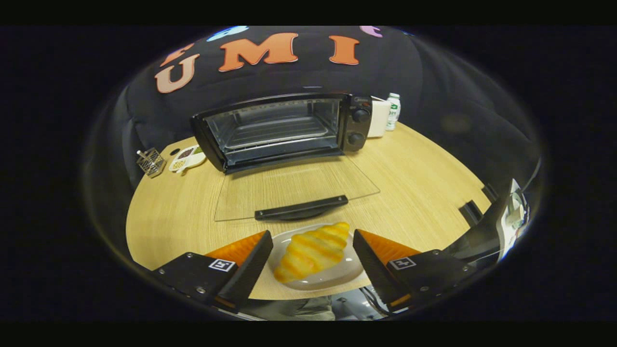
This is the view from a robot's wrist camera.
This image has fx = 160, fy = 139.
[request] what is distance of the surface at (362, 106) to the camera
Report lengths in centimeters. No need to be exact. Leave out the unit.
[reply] 29
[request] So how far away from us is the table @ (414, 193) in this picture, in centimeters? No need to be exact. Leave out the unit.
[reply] 31
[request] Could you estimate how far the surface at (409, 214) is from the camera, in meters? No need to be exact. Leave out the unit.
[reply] 0.27
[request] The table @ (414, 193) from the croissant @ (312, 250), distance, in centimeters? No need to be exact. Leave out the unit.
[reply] 27
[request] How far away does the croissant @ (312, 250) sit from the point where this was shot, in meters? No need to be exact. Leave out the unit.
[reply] 0.21
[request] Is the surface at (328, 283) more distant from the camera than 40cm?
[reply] no
